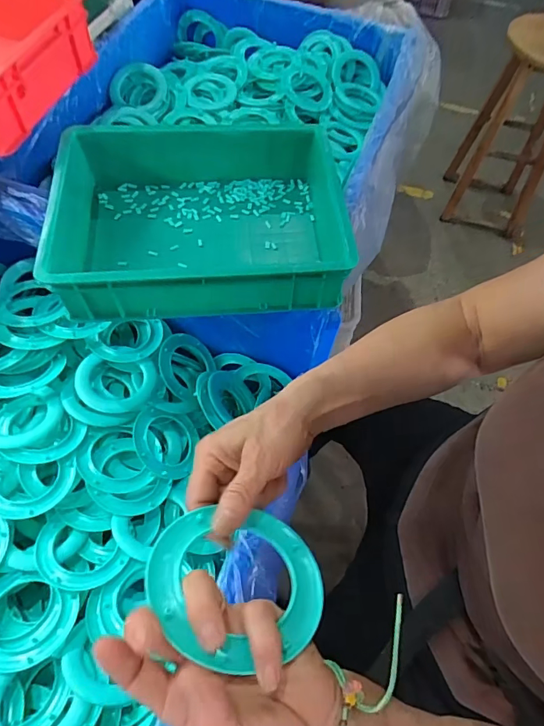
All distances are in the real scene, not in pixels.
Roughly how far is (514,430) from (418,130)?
121.3 cm

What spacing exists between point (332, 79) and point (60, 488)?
3.070 ft

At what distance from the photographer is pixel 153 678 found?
0.246 metres

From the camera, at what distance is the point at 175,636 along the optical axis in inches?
9.34

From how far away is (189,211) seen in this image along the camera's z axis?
2.131ft

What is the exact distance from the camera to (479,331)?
382mm

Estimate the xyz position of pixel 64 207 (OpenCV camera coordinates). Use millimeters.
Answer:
(-296, -221, 670)

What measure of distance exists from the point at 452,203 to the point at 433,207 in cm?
12.2

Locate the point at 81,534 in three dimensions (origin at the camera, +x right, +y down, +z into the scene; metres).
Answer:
(-0.231, 0.211, 0.550)

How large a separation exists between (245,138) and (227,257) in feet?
0.559

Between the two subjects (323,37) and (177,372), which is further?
(323,37)

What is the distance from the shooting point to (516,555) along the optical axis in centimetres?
23.4

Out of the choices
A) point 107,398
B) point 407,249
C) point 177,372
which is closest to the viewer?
point 107,398

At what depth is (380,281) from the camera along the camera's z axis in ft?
4.995

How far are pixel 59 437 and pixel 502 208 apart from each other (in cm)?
168.4

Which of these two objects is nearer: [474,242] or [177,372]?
[177,372]

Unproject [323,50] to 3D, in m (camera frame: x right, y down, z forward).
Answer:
(0.111, -0.663, 0.997)

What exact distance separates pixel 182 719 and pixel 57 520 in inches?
14.86

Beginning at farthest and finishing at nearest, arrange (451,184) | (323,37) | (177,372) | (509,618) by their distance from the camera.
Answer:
(451,184) > (323,37) > (177,372) > (509,618)

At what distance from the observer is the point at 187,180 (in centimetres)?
67.5

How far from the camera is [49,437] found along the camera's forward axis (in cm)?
59.2

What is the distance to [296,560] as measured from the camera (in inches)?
11.53
